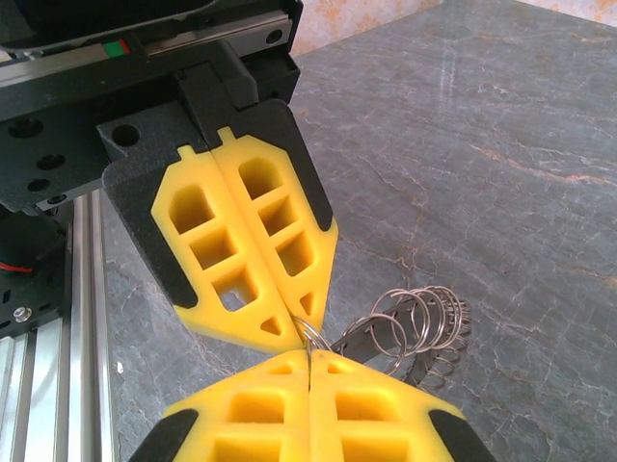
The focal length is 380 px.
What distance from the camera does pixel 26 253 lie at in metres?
0.351

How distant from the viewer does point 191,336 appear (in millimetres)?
296

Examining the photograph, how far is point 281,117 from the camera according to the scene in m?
0.107

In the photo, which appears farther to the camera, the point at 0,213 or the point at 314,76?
the point at 314,76

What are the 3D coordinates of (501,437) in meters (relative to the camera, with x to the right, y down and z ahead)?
(0.109, 0.121, 0.215)

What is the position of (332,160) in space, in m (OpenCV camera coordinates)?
(0.022, -0.075, 0.417)

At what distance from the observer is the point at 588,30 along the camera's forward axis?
51.4 cm

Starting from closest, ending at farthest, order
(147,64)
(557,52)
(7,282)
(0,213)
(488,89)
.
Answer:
(147,64) < (0,213) < (7,282) < (488,89) < (557,52)

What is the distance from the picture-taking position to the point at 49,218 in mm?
378

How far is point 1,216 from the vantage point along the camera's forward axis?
0.324 meters

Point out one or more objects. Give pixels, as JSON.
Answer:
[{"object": "rings", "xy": [416, 316]}]

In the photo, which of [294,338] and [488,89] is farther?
[488,89]

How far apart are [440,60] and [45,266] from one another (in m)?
0.545

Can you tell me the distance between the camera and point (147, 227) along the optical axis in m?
0.089

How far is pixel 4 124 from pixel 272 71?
3.26 inches

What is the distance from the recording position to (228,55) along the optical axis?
104mm

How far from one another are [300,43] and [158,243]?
2.243 ft
